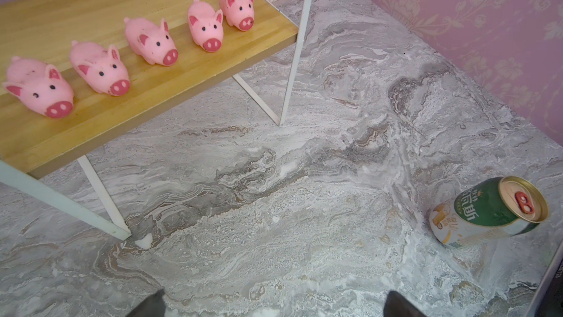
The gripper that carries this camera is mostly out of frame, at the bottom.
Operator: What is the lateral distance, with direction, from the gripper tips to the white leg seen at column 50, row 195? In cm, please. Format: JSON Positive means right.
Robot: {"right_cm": -17.9}
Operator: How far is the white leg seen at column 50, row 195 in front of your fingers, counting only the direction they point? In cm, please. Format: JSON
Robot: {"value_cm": 9.3}
